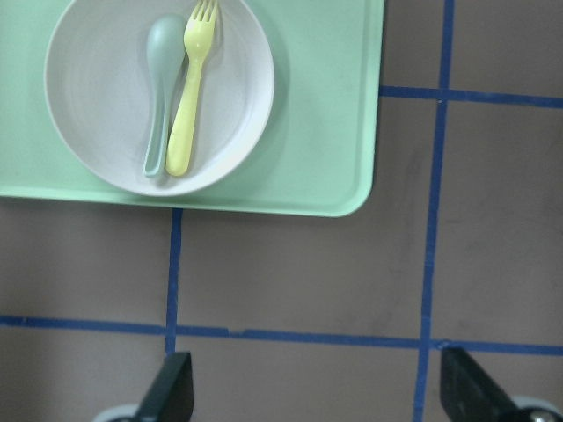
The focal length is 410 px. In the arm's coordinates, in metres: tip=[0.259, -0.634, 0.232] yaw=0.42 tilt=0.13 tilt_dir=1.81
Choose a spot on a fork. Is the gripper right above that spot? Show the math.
Fork: pixel (198, 35)
Going straight down, the gripper lands at: (293, 277)
Gap right in the image ≈ -0.080 m
Gap up in the image ≈ 0.220 m
Image right, in the arm's axes = (cos(yaw), sin(yaw)) = (cos(0.42), sin(0.42)) = (0.913, 0.408)
Image up, in the arm's axes = (-sin(yaw), cos(yaw)) = (-0.408, 0.913)
Move = gap right * image right + gap up * image up = -0.080 * (0.913, 0.408) + 0.220 * (-0.408, 0.913) = (-0.163, 0.168) m
New position = tip + move = (0.259, -0.634) + (-0.163, 0.168) = (0.096, -0.466) m
Length of the move = sqrt((-0.163)^2 + 0.168^2) = 0.234 m
Lined up (within 0.02 m)? 0.234 >= 0.02, so no
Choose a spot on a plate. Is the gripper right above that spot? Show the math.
Plate: pixel (97, 68)
Going straight down, the gripper lands at: (293, 277)
Gap right in the image ≈ -0.176 m
Gap up in the image ≈ 0.198 m
Image right, in the arm's axes = (cos(yaw), sin(yaw)) = (cos(0.42), sin(0.42)) = (0.913, 0.408)
Image up, in the arm's axes = (-sin(yaw), cos(yaw)) = (-0.408, 0.913)
Move = gap right * image right + gap up * image up = -0.176 * (0.913, 0.408) + 0.198 * (-0.408, 0.913) = (-0.241, 0.109) m
New position = tip + move = (0.259, -0.634) + (-0.241, 0.109) = (0.018, -0.525) m
Length of the move = sqrt((-0.241)^2 + 0.109^2) = 0.265 m
Lined up (within 0.02 m)? 0.265 >= 0.02, so no
